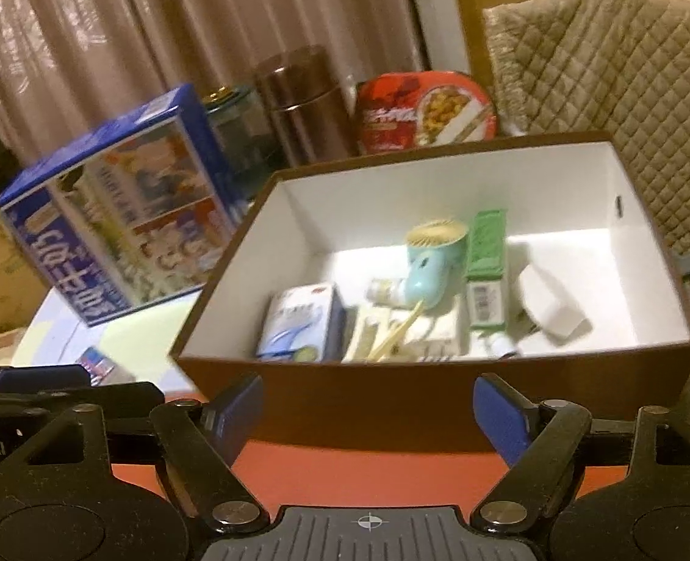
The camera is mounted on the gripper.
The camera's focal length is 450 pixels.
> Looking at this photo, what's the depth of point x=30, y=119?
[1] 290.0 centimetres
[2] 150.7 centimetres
[2] 150.7 centimetres
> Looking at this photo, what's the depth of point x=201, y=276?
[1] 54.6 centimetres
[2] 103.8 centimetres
[1] 54.6 centimetres
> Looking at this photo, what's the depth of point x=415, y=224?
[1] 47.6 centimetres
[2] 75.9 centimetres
[1] 47.6 centimetres
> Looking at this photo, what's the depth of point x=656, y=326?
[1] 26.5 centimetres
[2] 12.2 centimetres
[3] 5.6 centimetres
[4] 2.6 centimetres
[1] 26.5 centimetres
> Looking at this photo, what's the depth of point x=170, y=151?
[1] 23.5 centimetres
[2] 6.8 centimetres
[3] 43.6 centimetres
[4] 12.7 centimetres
[3] 43.6 centimetres
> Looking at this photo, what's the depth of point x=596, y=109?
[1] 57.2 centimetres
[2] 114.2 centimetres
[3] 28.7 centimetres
[1] 57.2 centimetres
